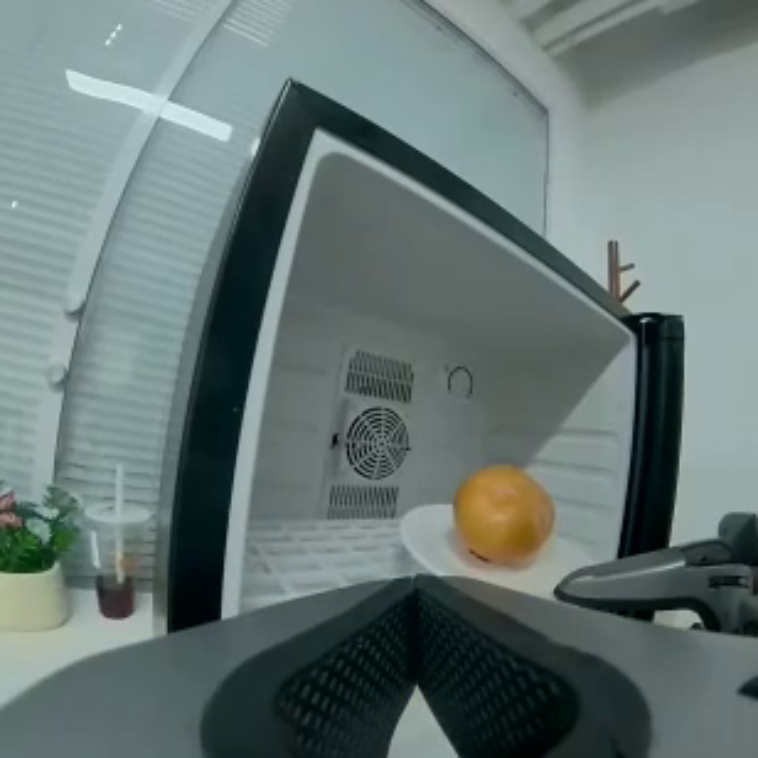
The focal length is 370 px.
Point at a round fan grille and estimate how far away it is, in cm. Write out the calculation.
Position in the image: (372, 439)
Opposite edges: (377, 407), (377, 481)
Size in pixels = 481 - 407 = 74 px
Actual size ≈ 8.3 cm
Distance from the camera = focal length * actual size / size in pixels = 370 * 8.3 / 74 = 41.5 cm
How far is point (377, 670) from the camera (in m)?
0.083
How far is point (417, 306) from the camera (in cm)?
35.4
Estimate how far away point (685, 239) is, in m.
0.998
